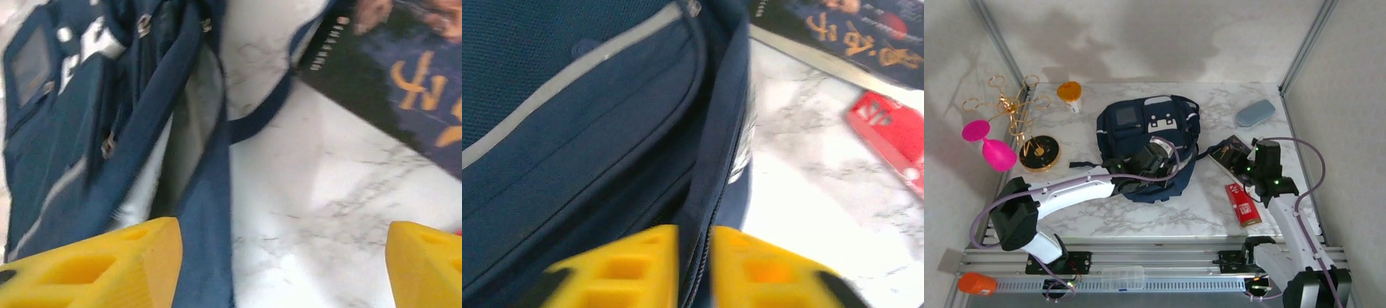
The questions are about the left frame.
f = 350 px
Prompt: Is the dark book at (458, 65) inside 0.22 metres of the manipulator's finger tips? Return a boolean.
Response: true

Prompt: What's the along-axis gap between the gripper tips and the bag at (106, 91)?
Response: approx. 7.0 inches

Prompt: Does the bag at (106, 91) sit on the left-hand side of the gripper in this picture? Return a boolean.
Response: true

